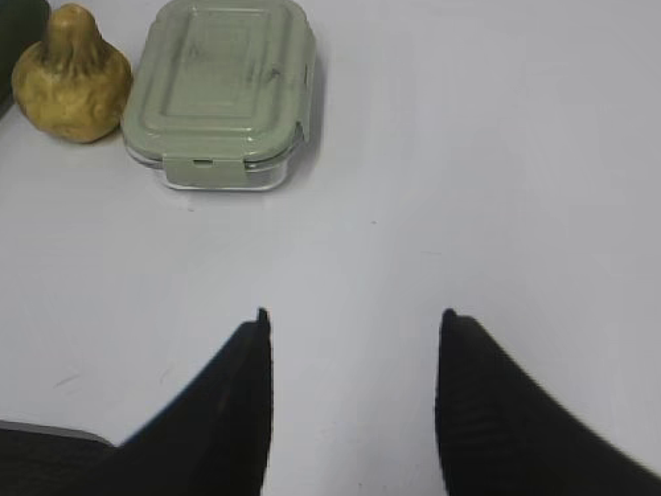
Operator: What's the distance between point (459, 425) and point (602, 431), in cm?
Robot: 26.0 cm.
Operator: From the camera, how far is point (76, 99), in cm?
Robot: 40.5 cm.
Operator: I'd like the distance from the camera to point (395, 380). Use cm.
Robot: 34.6 cm.
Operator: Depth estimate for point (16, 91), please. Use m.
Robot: 0.410 m.
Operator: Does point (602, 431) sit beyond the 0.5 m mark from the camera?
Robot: No.
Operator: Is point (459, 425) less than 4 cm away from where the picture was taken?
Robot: No.
